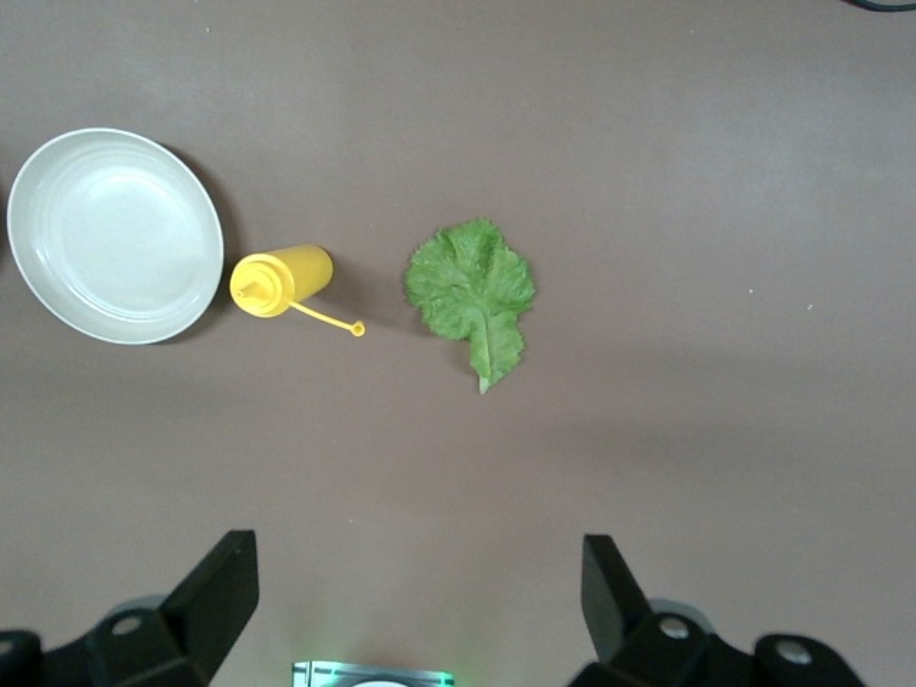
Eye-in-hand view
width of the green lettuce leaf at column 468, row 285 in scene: 14.0cm
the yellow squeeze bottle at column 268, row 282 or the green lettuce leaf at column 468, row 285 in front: the yellow squeeze bottle
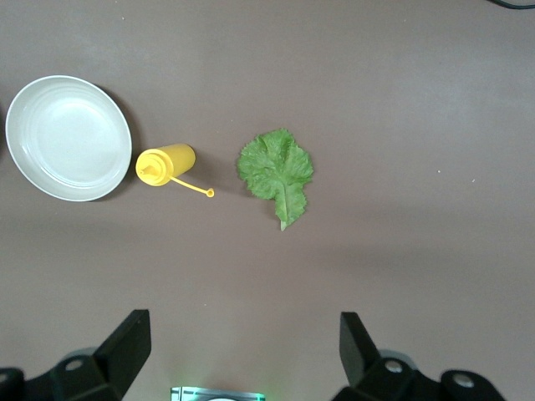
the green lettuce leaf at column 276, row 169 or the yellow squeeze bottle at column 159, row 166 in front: the yellow squeeze bottle
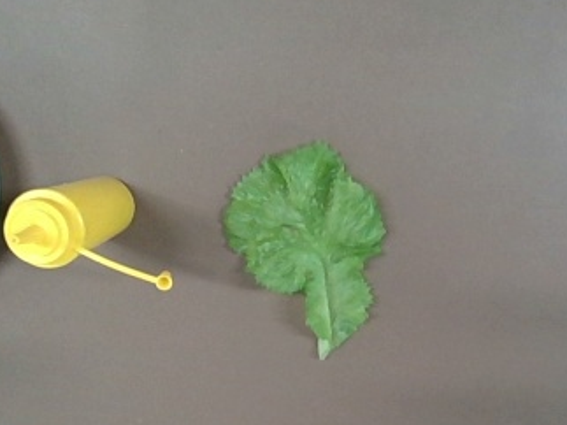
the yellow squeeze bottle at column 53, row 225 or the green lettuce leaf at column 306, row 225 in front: the yellow squeeze bottle
